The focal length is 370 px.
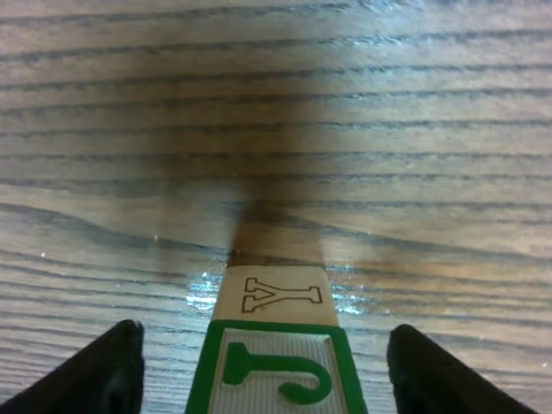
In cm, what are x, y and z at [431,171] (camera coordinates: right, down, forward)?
(4.3, -1.0, 10.3)

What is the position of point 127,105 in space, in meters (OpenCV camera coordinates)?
(-0.039, -0.027, 0.097)

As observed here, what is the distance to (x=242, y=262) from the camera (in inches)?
4.37

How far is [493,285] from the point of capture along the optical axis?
0.372 ft

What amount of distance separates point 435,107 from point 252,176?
5.2 centimetres

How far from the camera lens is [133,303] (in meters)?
0.115

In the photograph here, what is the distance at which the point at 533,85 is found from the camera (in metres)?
0.096

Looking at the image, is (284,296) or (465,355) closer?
(284,296)

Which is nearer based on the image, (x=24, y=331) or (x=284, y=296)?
(x=284, y=296)

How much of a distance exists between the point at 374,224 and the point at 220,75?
59 mm

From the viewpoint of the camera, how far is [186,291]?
114 millimetres

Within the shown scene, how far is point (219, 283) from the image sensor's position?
0.371 ft

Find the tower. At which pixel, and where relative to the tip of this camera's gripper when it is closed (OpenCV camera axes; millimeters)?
(277,298), offset (1, -11, -1)

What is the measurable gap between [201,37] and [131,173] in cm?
4.1

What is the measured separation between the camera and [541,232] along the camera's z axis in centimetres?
10.8

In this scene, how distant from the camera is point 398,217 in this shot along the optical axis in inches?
4.20

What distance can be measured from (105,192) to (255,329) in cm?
5.8

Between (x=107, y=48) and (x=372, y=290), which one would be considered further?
(x=372, y=290)
